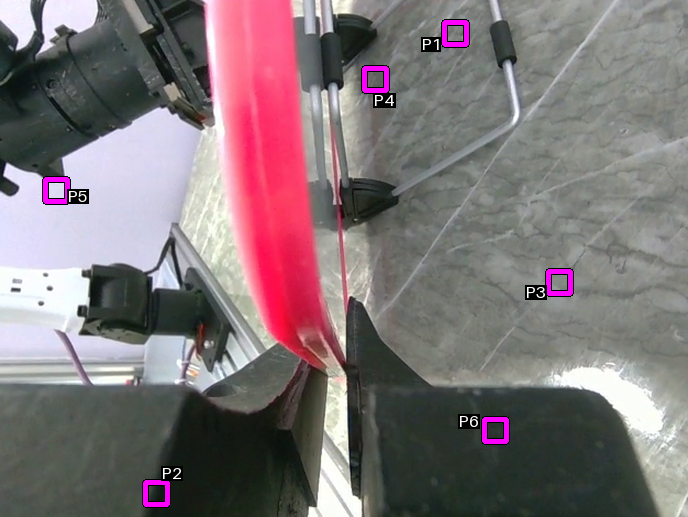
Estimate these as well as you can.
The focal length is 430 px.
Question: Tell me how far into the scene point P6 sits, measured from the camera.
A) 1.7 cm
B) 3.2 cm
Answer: B)

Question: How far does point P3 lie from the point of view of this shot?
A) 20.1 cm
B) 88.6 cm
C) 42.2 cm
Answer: A)

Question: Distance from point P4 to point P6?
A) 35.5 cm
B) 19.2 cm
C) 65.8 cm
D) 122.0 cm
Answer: A)

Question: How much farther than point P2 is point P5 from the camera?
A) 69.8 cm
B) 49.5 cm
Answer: A)

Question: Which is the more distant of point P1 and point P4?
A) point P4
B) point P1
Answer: A)

